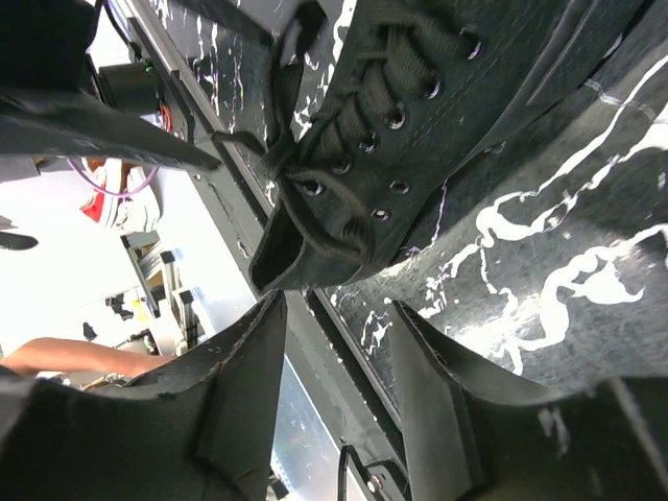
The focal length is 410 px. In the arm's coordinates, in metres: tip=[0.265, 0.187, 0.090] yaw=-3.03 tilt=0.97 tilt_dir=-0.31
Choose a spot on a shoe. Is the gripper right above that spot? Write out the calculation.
Shoe: at (436, 78)
Going straight down, the gripper lands at: (478, 241)
Error right in the picture ~ 0.008 m, after correcting for the viewing angle (in raw pixels, the point is left of the landing spot)
Error up in the picture ~ 0.076 m
Picture right, in the arm's axes = (cos(yaw), sin(yaw)) = (cos(-3.03), sin(-3.03)) = (-0.994, -0.111)
Picture up, in the arm's axes = (-sin(yaw), cos(yaw)) = (0.111, -0.994)
Move = error right * picture right + error up * picture up = 0.008 * (-0.994, -0.111) + 0.076 * (0.111, -0.994) = (0.000, -0.076) m
New position = tip + move = (0.265, 0.187) + (0.000, -0.076) = (0.265, 0.111) m
Distance to move = sqrt(0.000**2 + (-0.076)**2) = 0.076 m
Lined up (within 0.02 m)? 0.076 >= 0.02, so no
